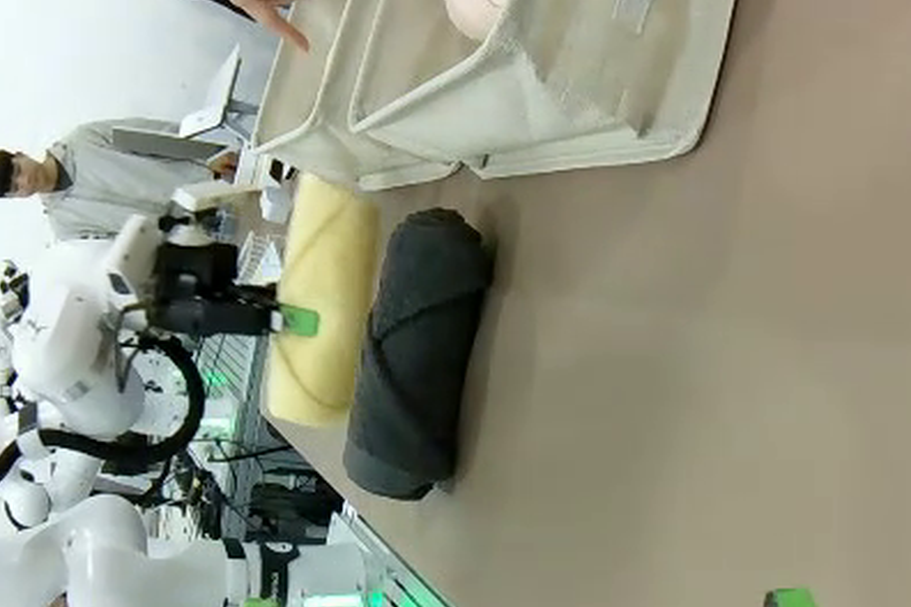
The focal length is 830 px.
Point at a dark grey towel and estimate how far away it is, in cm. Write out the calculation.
Pixel: (438, 265)
Opposite edges: (391, 498), (446, 211)
Apparent span = sqrt((446 - 391)**2 + (498 - 211)**2) = 292 px
Physical span ~ 21.0 cm
Depth = focal length * physical span / apparent span = 830 * 21.0 / 292 = 59.7 cm
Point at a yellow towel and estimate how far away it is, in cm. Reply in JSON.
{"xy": [325, 281], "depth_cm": 77.1}
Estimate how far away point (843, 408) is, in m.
0.33
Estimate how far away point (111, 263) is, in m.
0.70
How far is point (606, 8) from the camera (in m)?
0.38
